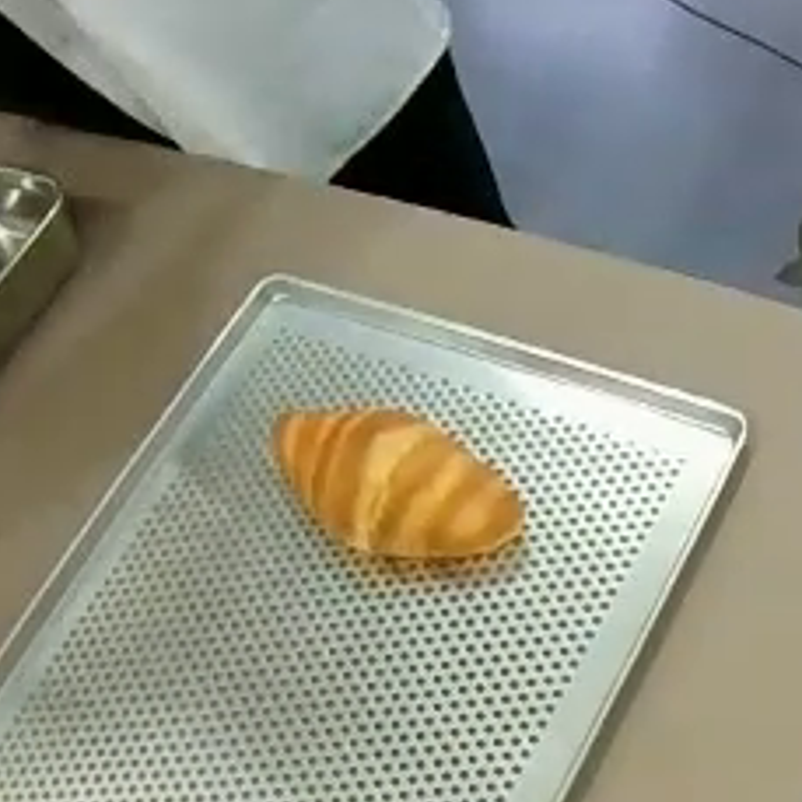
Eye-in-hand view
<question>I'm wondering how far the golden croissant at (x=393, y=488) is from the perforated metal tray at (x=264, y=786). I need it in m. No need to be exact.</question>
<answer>0.15 metres</answer>
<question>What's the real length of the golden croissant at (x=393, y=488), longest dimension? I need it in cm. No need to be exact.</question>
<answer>12 centimetres</answer>
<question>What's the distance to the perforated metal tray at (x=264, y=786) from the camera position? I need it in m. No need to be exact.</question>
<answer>0.58 metres</answer>
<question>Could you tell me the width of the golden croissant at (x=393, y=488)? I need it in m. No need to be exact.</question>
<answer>0.08 metres</answer>
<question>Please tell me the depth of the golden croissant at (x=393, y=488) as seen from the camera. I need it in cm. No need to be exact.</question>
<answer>60 centimetres</answer>
